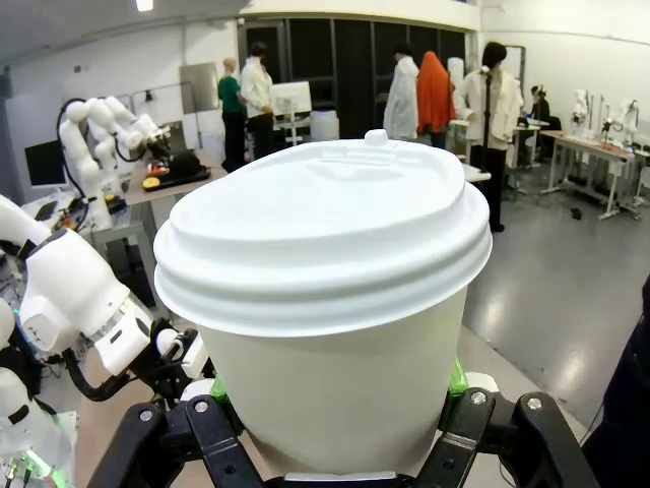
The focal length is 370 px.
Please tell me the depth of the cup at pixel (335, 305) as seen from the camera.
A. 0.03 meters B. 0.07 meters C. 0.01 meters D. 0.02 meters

B

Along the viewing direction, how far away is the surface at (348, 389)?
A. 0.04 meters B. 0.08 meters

B

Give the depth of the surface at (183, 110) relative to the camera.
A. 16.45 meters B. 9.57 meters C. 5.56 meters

C

